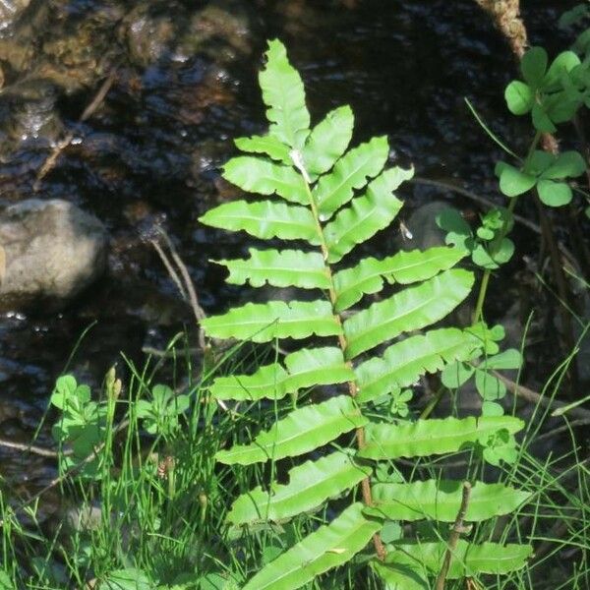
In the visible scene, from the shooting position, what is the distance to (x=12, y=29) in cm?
738

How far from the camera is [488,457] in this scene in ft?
6.83

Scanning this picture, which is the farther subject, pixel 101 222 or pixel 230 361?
pixel 101 222

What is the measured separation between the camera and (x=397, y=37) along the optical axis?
262 inches

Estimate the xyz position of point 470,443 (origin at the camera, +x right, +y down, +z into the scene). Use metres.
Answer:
(0.33, 0.28, 2.08)

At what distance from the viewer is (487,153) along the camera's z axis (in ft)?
19.1

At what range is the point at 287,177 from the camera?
224 cm

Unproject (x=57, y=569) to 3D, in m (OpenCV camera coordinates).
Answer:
(-0.56, 0.64, 2.62)

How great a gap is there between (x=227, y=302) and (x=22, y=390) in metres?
1.04

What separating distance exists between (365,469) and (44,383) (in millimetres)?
3171

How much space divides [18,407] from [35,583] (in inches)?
102

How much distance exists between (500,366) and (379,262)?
1.68 ft

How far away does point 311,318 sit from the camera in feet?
7.23

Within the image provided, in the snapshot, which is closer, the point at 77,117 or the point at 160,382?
the point at 160,382

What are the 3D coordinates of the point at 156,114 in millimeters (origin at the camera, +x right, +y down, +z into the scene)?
(-795, -1038, 6434)

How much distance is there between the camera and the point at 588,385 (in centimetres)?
349

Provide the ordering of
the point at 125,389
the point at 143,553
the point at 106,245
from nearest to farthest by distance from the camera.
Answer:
the point at 143,553
the point at 125,389
the point at 106,245

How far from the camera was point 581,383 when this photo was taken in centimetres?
352

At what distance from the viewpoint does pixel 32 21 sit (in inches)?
285

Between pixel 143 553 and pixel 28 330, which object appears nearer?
pixel 143 553

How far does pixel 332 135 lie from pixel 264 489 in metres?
0.81

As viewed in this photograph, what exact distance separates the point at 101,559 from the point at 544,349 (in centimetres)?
157

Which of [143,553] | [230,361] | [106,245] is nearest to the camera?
[143,553]
